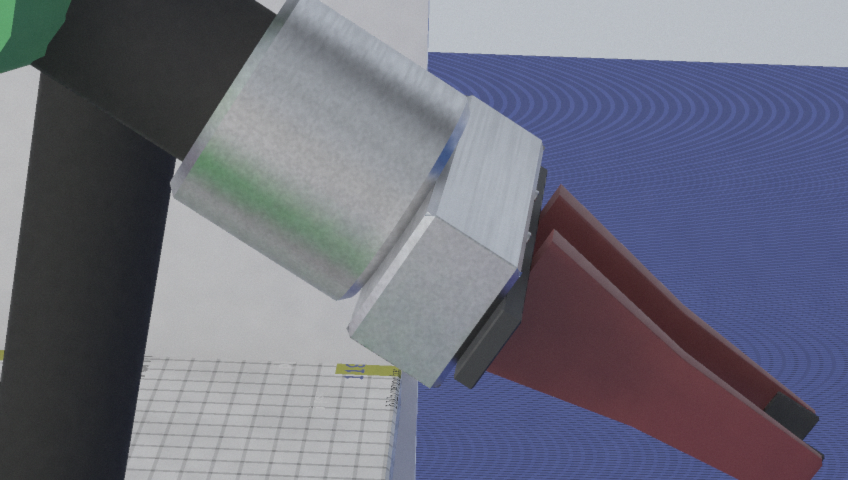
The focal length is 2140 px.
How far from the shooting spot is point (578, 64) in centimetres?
495.8

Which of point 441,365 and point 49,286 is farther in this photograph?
point 49,286

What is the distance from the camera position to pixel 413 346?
21.82 inches

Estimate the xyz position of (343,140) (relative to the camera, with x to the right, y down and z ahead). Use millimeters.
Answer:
(-21, -26, 561)

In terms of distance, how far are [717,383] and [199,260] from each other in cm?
77.6

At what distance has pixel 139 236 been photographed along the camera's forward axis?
2.342ft

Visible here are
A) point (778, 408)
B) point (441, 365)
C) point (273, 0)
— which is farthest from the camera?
point (273, 0)

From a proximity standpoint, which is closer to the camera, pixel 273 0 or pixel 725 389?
pixel 725 389

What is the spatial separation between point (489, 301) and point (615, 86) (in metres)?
4.27

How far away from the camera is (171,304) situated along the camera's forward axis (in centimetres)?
133.9

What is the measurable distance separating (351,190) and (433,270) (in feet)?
0.11

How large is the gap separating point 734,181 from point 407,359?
3631 mm

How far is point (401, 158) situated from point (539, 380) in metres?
0.07

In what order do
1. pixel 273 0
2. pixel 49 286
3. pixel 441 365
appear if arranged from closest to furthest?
pixel 441 365
pixel 49 286
pixel 273 0

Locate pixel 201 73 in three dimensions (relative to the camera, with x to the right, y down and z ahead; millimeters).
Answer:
(-59, -44, 566)

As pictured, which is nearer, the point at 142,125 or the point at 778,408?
the point at 142,125

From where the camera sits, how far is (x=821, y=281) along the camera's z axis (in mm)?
3612

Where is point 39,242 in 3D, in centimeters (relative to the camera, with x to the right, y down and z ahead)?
(-12.8, 0.1, 71.3)

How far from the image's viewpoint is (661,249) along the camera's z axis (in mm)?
3743

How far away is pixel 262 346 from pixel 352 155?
0.80 metres

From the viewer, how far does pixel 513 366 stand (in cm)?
58.6

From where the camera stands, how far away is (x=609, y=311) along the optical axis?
22.76 inches

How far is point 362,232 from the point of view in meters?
0.56
